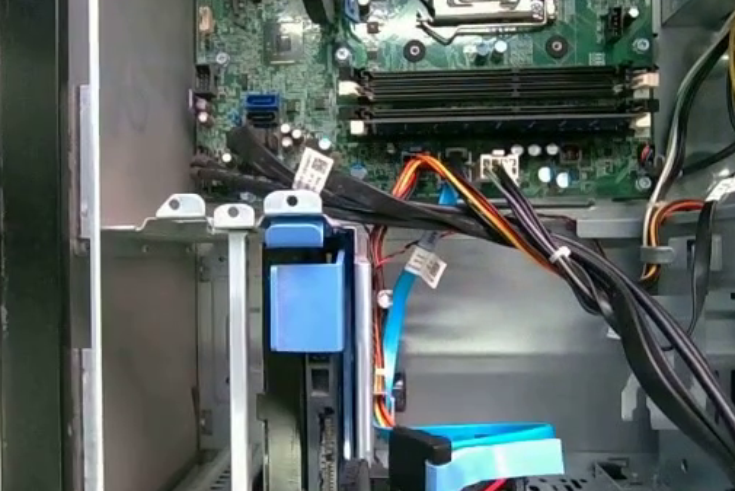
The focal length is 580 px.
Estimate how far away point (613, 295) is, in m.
0.239
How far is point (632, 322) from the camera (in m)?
0.220
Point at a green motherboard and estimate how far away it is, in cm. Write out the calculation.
Position in the image: (261, 44)
Edges: (197, 51), (651, 51)
Span in the image = 651 − 197 = 454 px
Physical span ≈ 24.4 cm
Distance = focal length × physical span ÷ span in the image = 580 × 24.4 ÷ 454 = 31.2 cm
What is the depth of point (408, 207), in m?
0.245
